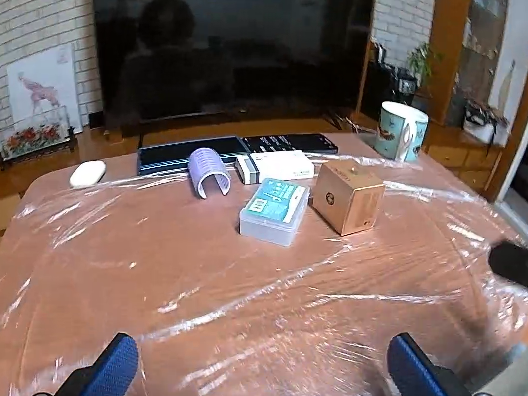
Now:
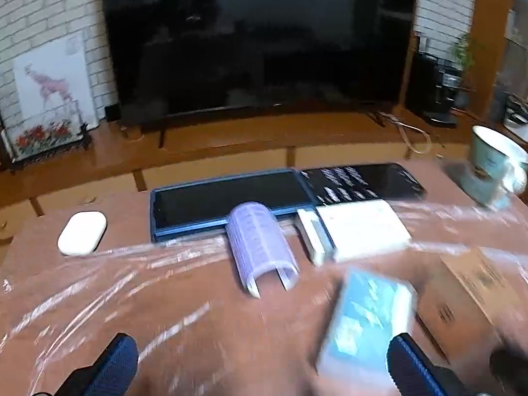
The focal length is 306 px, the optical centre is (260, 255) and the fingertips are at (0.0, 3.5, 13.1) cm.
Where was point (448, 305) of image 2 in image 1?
[331, 193]
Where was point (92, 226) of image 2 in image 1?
[95, 169]
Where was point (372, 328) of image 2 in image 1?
[274, 201]
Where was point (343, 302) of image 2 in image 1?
[257, 191]
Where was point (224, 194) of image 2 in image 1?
[188, 148]
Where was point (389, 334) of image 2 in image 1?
[286, 205]
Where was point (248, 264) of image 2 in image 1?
[198, 175]
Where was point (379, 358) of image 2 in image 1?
[278, 216]
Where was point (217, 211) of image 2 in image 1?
[183, 156]
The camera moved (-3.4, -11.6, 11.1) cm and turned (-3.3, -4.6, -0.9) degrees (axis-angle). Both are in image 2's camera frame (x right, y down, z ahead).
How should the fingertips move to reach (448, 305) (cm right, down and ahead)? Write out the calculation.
Same point in image 1: (331, 193)
Lens distortion: too large to triangulate
Depth by eye ≈ 18.2 cm
Right of the camera ≈ 13.1 cm
Down from the camera ≈ 3.5 cm
Offset = (right, down, depth) − fingertips = (13.1, 3.5, 18.2) − (0.0, 3.5, 13.1) = (13.1, 0.0, 5.1) cm
Is that point where the fingertips would close? no
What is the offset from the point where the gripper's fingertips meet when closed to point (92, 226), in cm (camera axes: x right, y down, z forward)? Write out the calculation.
Same point in image 1: (95, 169)
Lens distortion: too large to triangulate
Depth by eye ≈ 26.7 cm
Right of the camera ≈ -16.5 cm
Down from the camera ≈ -2.9 cm
Offset = (right, down, depth) − fingertips = (-16.5, -2.9, 26.7) − (0.0, 3.5, 13.1) = (-16.5, -6.4, 13.6) cm
Is that point where the fingertips would close? no
